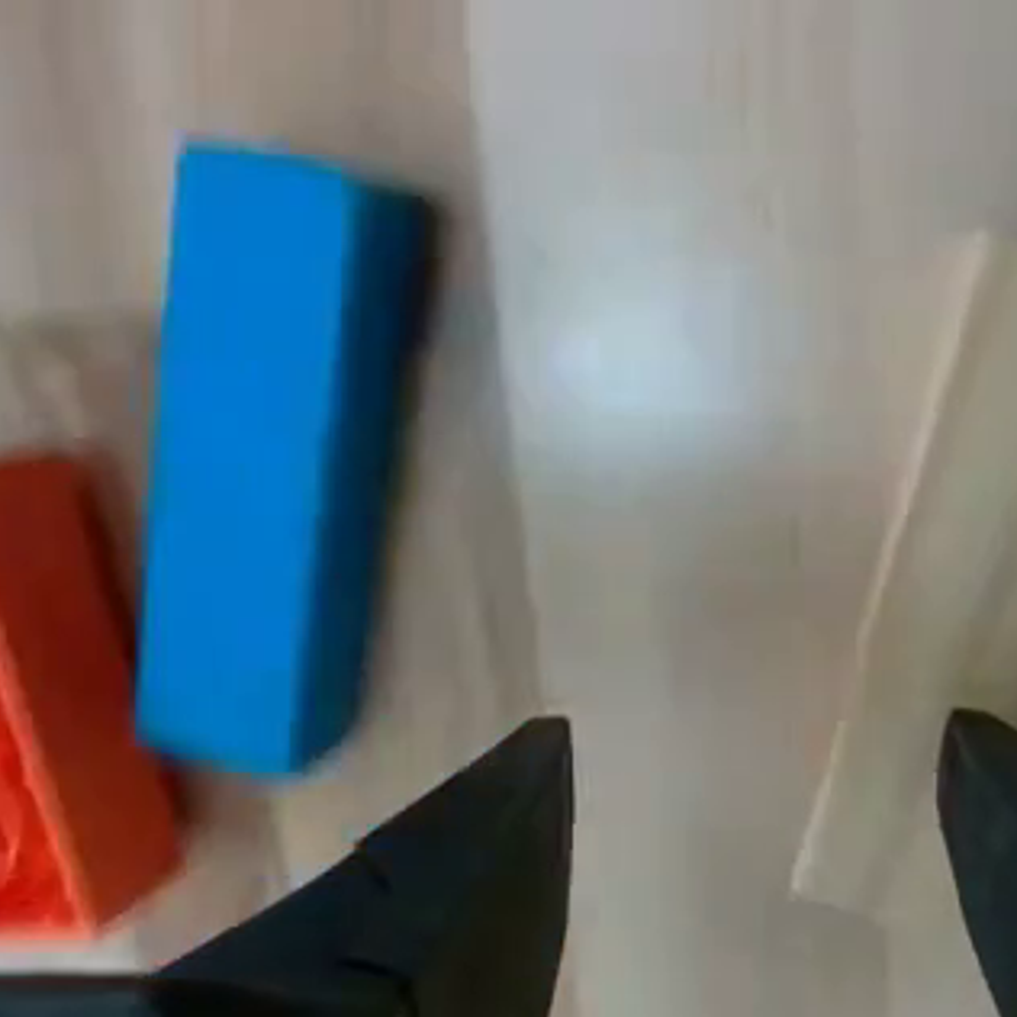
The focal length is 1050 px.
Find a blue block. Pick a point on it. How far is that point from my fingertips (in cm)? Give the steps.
Where the fingertips would meet: pixel (756, 772), depth ≈ 11.0 cm
Blue block: pixel (297, 239), depth ≈ 11.9 cm
Forward = object depth - fingertip depth = 11.9 - 11.0 = 0.9 cm
Right of the fingertips ≈ -5.2 cm
Down from the fingertips ≈ -5.9 cm
Total distance = sqrt(forward^2 + right^2 + down^2) = sqrt(0.9^2 + (-5.2)^2 + (-5.9)^2) = 7.9 cm
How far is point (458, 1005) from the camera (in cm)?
6.7
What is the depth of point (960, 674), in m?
0.128
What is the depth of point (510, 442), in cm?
13.6
